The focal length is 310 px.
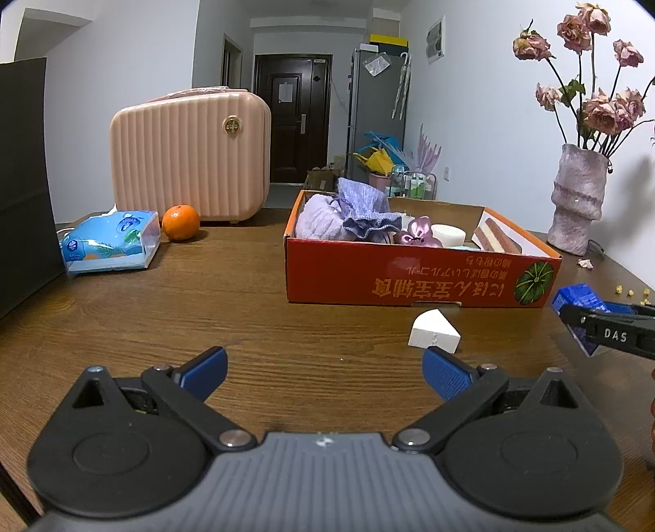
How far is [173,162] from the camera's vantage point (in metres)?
0.458

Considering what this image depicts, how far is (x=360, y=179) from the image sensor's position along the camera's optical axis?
304.0 cm

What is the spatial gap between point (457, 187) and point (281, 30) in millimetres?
3969

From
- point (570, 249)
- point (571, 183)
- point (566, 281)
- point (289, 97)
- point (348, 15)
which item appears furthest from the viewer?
point (289, 97)

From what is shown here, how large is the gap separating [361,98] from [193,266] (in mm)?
2876

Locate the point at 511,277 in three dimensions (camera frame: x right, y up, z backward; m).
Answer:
(0.207, -0.004, -0.297)

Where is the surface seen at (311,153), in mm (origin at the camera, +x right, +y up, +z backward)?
(-232, 1899, -4566)

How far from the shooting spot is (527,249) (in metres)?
0.362

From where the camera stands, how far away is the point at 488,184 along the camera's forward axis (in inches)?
51.45

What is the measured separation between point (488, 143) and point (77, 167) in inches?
143.48

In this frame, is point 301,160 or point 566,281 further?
point 301,160

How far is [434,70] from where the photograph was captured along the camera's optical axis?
1833 millimetres

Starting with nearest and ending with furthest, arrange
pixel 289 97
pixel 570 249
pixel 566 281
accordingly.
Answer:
pixel 566 281, pixel 570 249, pixel 289 97

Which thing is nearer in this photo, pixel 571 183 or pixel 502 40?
pixel 571 183

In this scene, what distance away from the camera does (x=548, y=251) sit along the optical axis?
0.315 meters

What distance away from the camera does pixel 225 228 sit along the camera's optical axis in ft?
1.673

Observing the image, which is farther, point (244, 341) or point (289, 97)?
point (289, 97)

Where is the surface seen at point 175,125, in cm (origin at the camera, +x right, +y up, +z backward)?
(-25.4, 25.1, -42.8)

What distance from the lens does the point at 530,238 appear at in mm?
357

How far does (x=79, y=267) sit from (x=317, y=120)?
182.92 inches

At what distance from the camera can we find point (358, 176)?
3.032 meters

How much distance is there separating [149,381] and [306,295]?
0.759 ft

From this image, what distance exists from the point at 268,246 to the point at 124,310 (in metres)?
0.230
